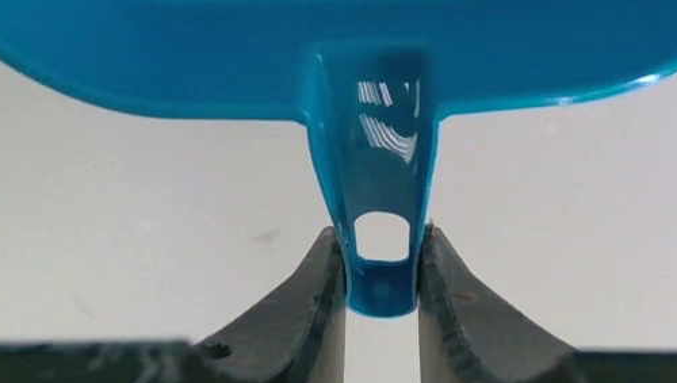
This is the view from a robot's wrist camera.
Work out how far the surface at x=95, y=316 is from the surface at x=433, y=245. about 25.0 centimeters
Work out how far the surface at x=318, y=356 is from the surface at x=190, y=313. about 24.4 centimeters
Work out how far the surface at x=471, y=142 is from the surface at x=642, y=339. about 11.3 centimeters
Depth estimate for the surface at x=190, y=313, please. about 30.5 centimeters
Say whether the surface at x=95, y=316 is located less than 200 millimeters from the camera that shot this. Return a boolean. false
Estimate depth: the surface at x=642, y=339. about 24.5 centimeters
